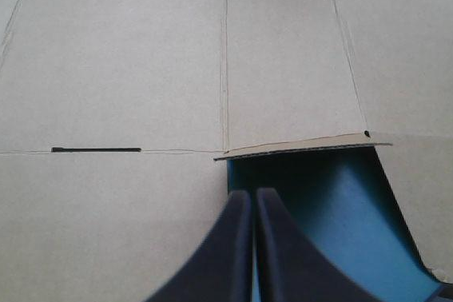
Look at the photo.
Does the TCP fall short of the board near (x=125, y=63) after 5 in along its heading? Yes
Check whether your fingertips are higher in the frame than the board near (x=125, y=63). No
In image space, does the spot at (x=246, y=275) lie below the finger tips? Yes
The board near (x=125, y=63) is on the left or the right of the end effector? Left
